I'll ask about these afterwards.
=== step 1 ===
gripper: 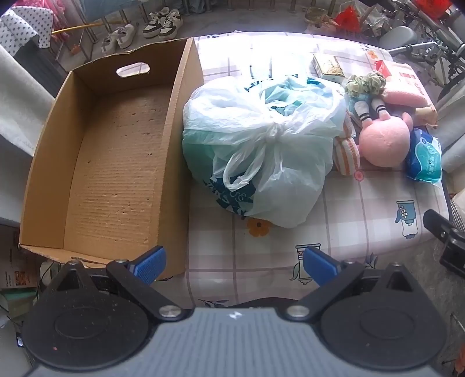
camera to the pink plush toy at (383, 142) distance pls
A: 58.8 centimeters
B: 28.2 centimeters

B

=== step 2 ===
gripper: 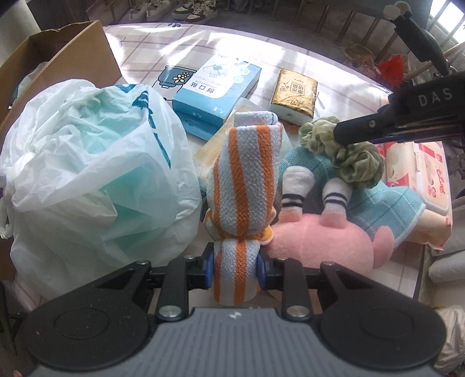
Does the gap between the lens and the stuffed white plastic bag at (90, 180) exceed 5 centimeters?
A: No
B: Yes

B

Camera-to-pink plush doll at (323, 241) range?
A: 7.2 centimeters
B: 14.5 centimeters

B

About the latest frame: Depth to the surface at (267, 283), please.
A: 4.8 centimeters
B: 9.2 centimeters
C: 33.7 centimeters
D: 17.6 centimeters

B

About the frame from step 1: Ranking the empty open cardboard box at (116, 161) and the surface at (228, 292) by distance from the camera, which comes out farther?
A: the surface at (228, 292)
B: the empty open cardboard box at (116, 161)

B

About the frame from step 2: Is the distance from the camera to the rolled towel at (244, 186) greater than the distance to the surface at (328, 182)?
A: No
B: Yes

A

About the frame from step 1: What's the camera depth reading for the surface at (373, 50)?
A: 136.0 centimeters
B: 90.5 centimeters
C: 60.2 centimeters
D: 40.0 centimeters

D

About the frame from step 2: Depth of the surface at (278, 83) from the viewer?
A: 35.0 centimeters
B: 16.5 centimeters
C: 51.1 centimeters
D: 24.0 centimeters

D

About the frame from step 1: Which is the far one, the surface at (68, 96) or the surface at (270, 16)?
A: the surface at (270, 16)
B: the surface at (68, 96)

A

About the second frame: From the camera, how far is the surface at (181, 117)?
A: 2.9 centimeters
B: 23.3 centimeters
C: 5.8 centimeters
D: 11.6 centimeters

B

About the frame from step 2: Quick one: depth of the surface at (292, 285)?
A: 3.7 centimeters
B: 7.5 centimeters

B

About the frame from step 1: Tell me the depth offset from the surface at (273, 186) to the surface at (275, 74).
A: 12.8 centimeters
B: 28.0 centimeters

A

